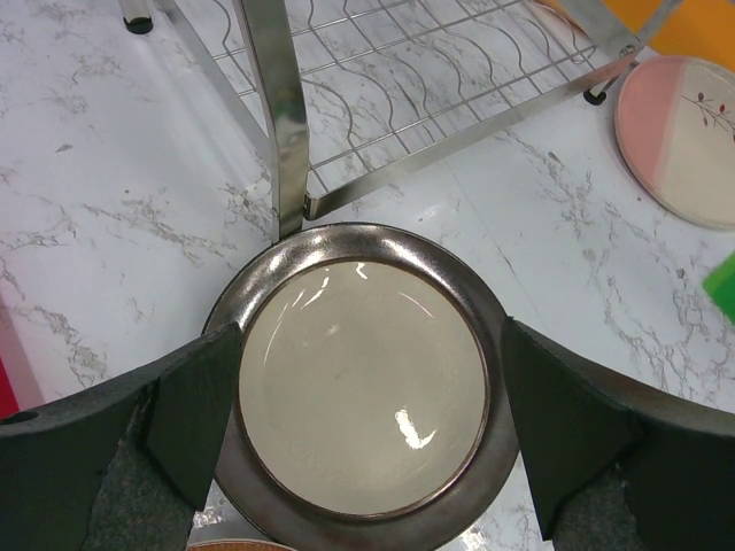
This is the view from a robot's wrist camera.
The metal plate seen at (292, 521) stays where it is. Does the rack leg seen at (141, 23) need to be moved left or right to reach it?
(1) right
(2) left
Answer:
1
Taking the metal plate seen at (292, 521) as the starting point, is the rack leg seen at (141, 23) up or down in the frame?
(1) down
(2) up
Answer:
2
With respect to the camera, is the rack leg seen at (141, 23) moved farther or closer when it's brought to the metal plate seen at (292, 521)?
(1) closer
(2) farther
Answer:
1
